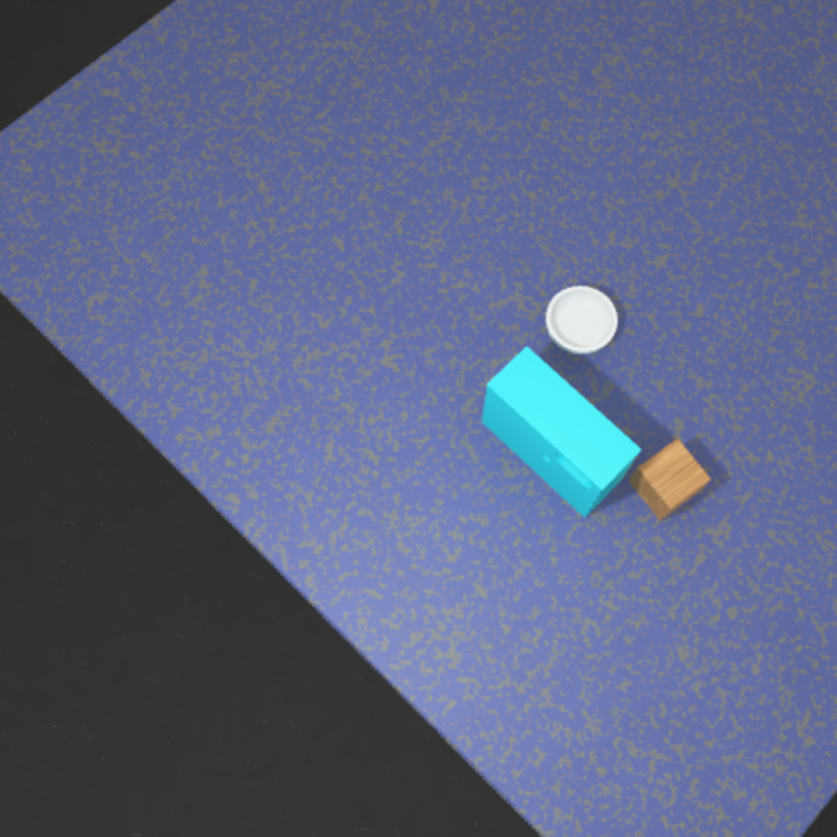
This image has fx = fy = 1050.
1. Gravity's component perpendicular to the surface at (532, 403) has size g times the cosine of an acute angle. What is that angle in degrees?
0°.
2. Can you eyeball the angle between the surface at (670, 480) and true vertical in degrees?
90°.
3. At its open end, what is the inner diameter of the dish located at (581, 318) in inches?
2.5 inches.
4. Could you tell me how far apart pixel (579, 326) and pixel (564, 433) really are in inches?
7.1 inches.
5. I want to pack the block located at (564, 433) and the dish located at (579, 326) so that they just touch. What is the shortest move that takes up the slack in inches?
2.2 inches.
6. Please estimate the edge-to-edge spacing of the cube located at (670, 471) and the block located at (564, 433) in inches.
0.3 inches.
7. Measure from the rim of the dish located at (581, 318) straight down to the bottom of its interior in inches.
0.8 inches.
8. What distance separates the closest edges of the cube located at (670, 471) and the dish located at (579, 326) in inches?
4.7 inches.
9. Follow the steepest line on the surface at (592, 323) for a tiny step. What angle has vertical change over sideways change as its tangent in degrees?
1°.
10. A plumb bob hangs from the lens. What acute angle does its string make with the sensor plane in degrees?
71°.
